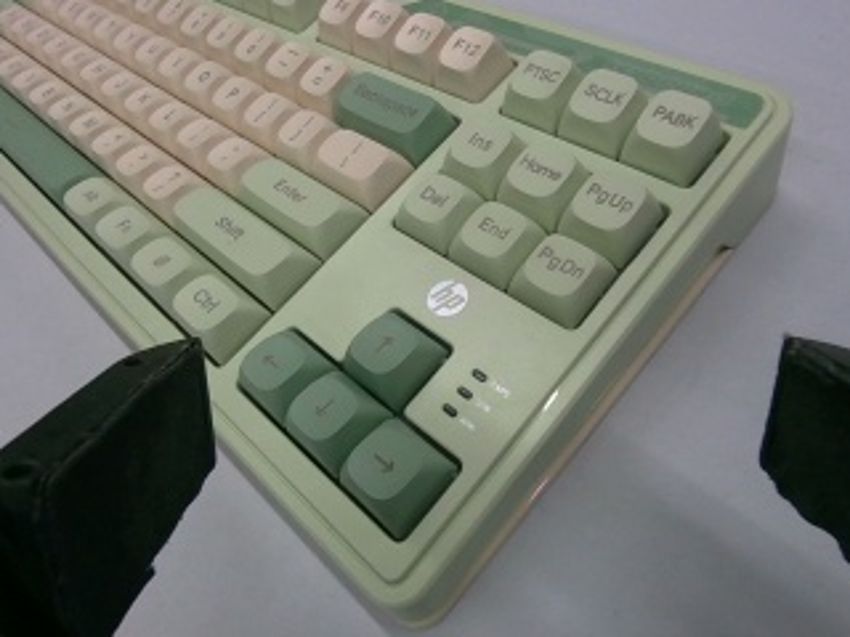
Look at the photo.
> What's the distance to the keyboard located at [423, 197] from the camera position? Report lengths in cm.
14.7 cm or so.
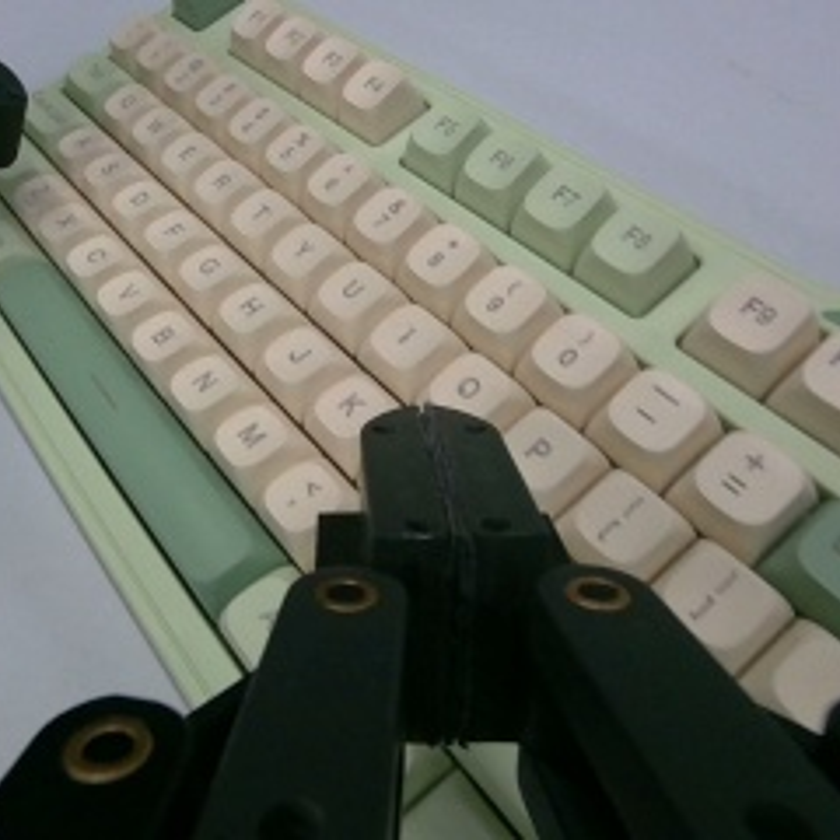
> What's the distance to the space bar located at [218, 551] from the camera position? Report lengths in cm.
14.4 cm or so.
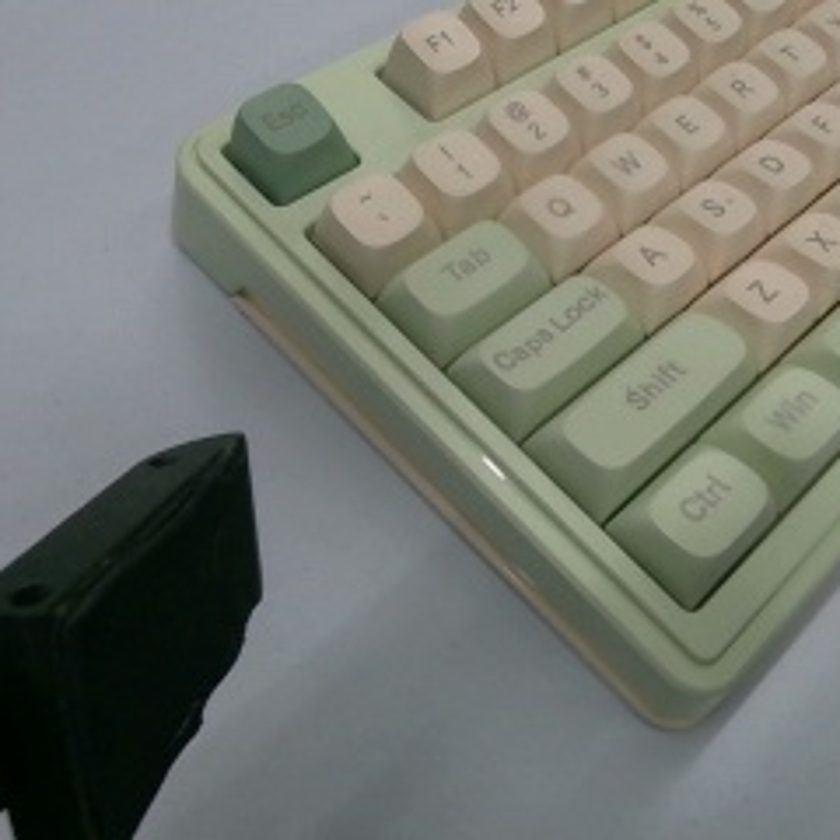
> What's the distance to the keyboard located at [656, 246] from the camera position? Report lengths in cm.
14.0 cm or so.
